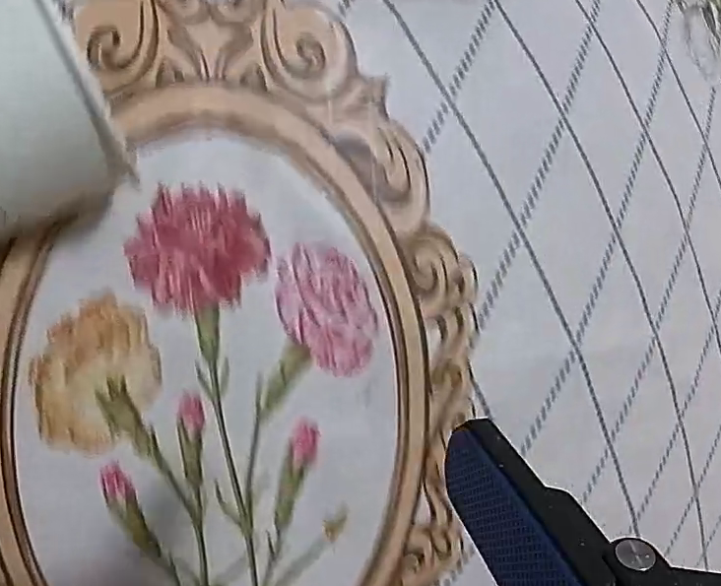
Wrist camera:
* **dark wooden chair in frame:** No.
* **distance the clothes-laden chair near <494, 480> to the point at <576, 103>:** No clothes-laden chair in this image.
